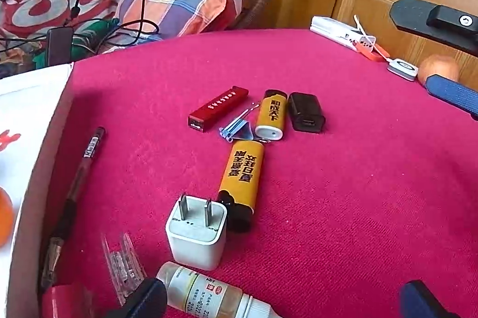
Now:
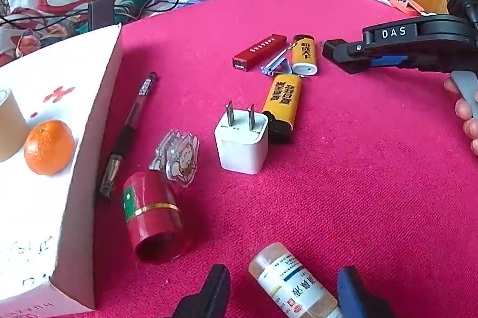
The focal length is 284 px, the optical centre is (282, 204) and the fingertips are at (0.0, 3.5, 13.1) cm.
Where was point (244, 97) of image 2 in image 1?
[198, 168]
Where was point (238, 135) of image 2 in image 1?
[192, 232]
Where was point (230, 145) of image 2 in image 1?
[184, 243]
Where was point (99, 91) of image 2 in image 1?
[42, 148]
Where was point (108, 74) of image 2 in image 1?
[53, 126]
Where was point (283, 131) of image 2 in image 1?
[243, 216]
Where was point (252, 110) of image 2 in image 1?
[208, 201]
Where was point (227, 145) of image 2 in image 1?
[179, 242]
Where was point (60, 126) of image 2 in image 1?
out of view
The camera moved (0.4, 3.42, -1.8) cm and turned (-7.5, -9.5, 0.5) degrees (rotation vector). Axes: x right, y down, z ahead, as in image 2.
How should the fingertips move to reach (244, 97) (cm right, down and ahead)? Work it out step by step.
In image 1: (198, 168)
Lens distortion: too large to triangulate
Estimated depth ≈ 21.6 cm
Right of the camera ≈ -3.1 cm
Down from the camera ≈ -8.7 cm
From the fingertips = (right, down, depth) − fingertips = (-3.1, -8.7, 21.6) − (0.0, 3.5, 13.1) = (-3.1, -12.2, 8.5) cm
Between the fingers? no
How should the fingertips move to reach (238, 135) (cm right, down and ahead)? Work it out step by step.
In image 1: (192, 232)
Lens distortion: small
With the camera's turn undone = (192, 232) rotated by (7.5, 9.5, -0.5) degrees = (242, 195)
Shift in y = 195 − 135 = 60 px
Pixels from centre = 195 − 204 = -9 px
Depth = (focal length × move down − pixels from centre × move ahead) / shift = (284 × 3.42 − (-9) × (-1.8)) / 60 = (971.28 − 16.2) / 60 = 955.08 / 60 = 15.9 cm
Right of the camera = (x − centre x) × depth / focal length = (238 − 282) × 15.9 / 284 = -2.5 cm
Down from the camera = (y − centre y) × depth / focal length = (135 − 204) × 15.9 / 284 = -3.9 cm
From the fingertips = (right, down, depth) − fingertips = (-2.5, -3.9, 15.9) − (0.0, 3.5, 13.1) = (-2.5, -7.4, 2.8) cm
Between the fingers? no
